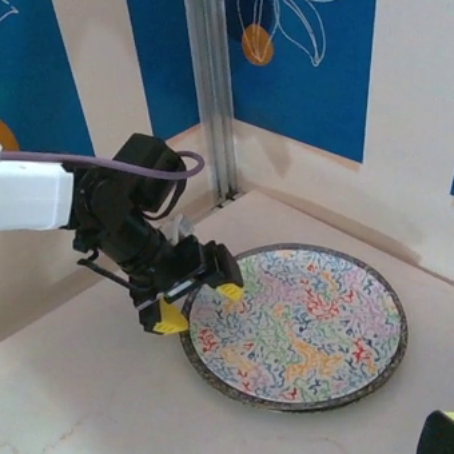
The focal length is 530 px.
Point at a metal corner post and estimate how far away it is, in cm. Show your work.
Location: (211, 71)
Edge pixels: (194, 67), (228, 63)
Size in pixels = sqrt((228 - 194)**2 + (67 - 63)**2) = 34 px
Real size ~ 5.5 cm
Depth = focal length * real size / size in pixels = 530 * 5.5 / 34 = 85.7 cm
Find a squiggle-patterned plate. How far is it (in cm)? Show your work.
Location: (315, 337)
Edge pixels: (190, 327), (406, 327)
Size in pixels = 406 - 190 = 216 px
Real size ~ 25.7 cm
Depth = focal length * real size / size in pixels = 530 * 25.7 / 216 = 63.1 cm
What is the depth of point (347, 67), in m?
0.662
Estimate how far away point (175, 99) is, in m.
0.837
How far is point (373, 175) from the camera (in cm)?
71.8
